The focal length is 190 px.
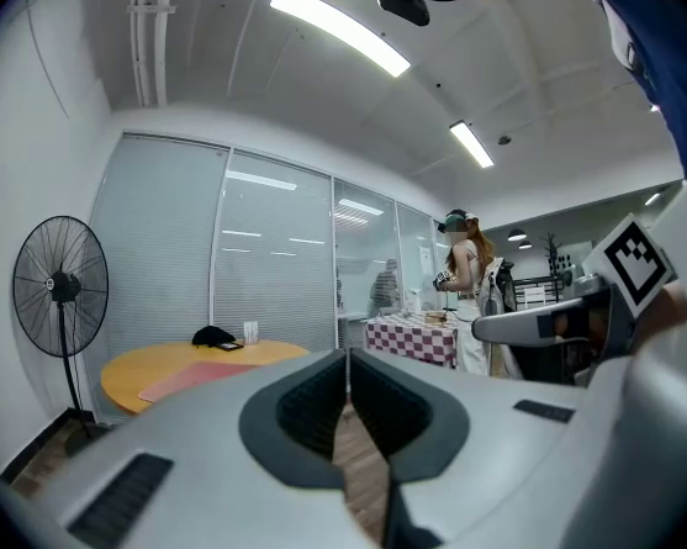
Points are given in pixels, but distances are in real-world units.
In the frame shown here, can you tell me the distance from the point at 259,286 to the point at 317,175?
1.259 meters

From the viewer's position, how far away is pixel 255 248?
1.389 m

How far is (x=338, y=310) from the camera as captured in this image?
177.6cm

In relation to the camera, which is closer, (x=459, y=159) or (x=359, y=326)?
(x=359, y=326)

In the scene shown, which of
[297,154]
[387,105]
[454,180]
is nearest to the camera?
[297,154]

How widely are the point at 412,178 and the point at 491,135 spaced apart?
1.570 meters

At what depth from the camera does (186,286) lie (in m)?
1.077

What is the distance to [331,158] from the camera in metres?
1.896

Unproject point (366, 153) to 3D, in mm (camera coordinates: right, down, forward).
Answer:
(324, -1662, 2254)

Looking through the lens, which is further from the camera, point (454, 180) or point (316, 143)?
point (454, 180)

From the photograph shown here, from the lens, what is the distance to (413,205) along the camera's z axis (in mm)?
2708

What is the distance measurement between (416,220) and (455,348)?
216.6cm

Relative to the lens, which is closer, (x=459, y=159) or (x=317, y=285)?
(x=317, y=285)

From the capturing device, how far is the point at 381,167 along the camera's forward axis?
2396mm

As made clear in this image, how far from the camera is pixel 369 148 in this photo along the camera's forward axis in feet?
7.493

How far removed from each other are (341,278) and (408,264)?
1147mm

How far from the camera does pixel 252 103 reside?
1372 mm

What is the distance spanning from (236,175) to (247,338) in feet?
4.232

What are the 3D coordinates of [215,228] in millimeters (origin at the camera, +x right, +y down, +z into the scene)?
(-962, -333, 1209)

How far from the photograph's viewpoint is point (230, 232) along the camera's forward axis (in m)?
1.279

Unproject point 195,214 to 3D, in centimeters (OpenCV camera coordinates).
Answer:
(-110.6, -43.9, 113.1)

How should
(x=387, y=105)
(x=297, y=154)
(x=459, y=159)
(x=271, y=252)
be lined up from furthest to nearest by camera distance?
(x=459, y=159), (x=387, y=105), (x=297, y=154), (x=271, y=252)

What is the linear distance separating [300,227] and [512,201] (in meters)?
4.239
